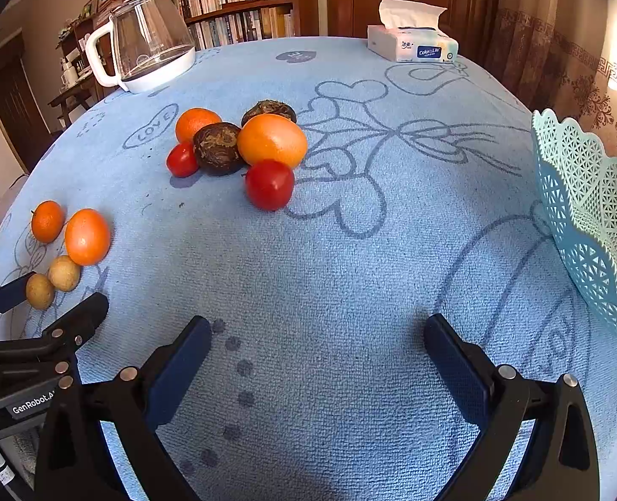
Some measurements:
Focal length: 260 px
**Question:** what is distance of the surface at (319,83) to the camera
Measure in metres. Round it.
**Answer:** Looks like 0.24 m.

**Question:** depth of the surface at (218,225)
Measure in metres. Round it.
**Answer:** Depth: 0.15 m.

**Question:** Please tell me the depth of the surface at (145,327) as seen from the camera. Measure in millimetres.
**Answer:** 113 mm.

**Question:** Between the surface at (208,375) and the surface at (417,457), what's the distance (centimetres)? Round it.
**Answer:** Roughly 10 cm.

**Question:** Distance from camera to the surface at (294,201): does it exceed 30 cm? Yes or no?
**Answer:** No

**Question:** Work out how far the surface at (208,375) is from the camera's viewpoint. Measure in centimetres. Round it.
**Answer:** I'd say 10 cm.

